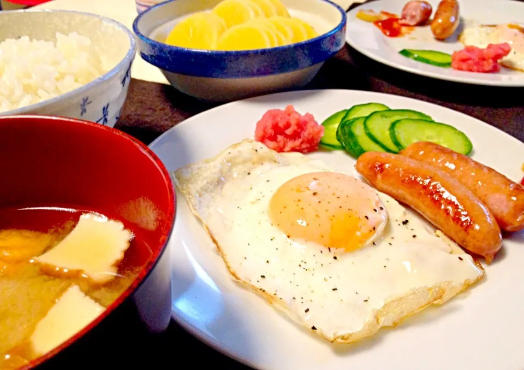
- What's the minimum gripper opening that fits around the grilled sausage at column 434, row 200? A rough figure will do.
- 2 centimetres
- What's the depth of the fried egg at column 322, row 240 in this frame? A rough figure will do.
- 26 centimetres
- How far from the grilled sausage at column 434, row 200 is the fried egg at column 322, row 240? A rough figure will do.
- 5 centimetres
